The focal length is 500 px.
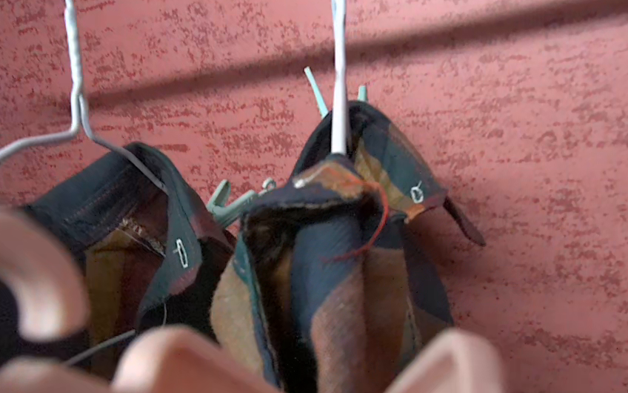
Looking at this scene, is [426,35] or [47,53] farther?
[47,53]

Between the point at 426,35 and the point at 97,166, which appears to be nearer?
the point at 97,166

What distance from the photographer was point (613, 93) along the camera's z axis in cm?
32.8

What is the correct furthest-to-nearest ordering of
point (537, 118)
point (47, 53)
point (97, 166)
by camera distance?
point (47, 53), point (537, 118), point (97, 166)

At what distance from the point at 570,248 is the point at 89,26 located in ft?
1.64

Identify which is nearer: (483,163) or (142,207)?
(142,207)

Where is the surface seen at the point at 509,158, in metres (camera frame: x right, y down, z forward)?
(0.141, -0.023, 0.363)

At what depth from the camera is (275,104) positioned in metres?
0.45

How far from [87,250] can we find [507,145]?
0.940ft

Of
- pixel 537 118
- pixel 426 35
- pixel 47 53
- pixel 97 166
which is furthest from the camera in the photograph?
pixel 47 53

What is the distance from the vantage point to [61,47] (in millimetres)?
580

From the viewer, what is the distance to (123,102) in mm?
545

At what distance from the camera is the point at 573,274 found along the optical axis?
0.35m

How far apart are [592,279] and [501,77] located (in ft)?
0.48

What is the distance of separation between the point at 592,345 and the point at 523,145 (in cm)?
14.6

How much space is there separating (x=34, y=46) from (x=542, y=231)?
1.869 ft

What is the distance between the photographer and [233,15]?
0.46 m

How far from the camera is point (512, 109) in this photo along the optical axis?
1.175 feet

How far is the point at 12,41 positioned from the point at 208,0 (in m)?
0.30

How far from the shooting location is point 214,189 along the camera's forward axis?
0.50 m

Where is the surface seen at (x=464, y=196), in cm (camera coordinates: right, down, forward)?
(11.5, 0.2, 38.2)

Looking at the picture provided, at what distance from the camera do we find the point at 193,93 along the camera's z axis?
495mm

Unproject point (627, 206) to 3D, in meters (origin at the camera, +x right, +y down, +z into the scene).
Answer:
(0.209, 0.008, 0.331)
